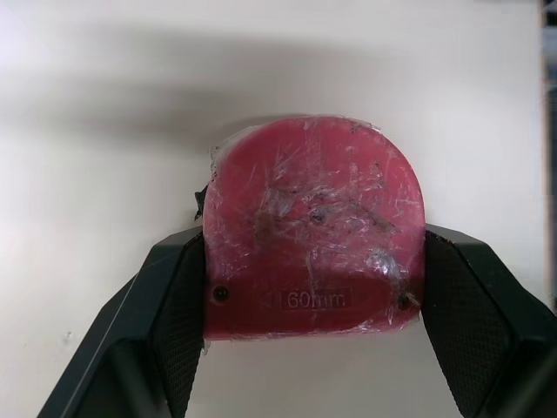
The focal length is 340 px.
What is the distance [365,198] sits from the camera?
0.083 meters

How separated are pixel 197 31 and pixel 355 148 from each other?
72 millimetres

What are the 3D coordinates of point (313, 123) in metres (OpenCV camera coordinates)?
(0.009, -0.022, 0.087)

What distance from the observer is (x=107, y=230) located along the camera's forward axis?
102mm

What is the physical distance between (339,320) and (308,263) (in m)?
0.015

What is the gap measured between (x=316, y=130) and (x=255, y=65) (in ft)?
0.141

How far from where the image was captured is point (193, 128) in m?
0.108

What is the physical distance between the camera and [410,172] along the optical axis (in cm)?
8.7

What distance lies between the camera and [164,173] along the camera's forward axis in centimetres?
10.4

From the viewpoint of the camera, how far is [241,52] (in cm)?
11.5

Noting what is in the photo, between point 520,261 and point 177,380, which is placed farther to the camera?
point 520,261

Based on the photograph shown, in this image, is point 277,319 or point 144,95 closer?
point 277,319

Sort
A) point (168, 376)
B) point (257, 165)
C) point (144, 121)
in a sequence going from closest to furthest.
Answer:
point (168, 376) < point (257, 165) < point (144, 121)

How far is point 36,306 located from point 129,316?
0.060 meters

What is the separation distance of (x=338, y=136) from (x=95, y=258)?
79mm

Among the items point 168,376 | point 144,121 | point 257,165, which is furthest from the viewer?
point 144,121

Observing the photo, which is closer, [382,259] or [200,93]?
[382,259]

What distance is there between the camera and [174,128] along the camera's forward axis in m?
0.108

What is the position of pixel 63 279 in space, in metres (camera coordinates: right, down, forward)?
(-0.065, 0.022, 0.100)

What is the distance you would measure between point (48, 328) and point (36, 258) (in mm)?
22

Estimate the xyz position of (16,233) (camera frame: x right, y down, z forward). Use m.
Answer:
(-0.082, 0.008, 0.104)

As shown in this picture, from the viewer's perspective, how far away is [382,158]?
0.282ft

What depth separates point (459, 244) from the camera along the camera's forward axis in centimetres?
7.7
